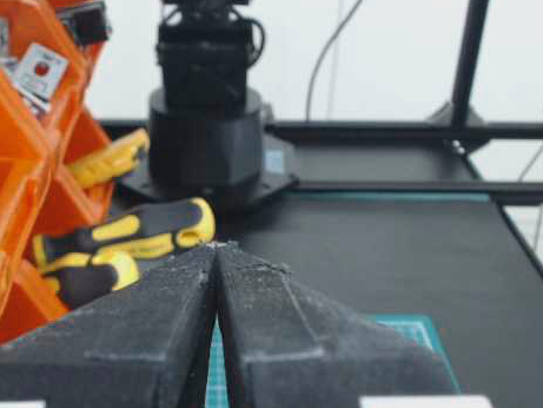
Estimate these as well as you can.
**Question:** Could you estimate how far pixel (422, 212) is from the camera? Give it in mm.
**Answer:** 801 mm

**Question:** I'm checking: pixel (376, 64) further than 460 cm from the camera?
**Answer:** No

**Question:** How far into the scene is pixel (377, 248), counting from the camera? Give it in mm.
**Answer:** 735 mm

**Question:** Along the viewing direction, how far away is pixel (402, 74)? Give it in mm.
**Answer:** 2111 mm

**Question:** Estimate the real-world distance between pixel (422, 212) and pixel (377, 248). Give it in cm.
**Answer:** 9.3 cm

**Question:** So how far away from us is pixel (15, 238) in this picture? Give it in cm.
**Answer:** 26.8 cm

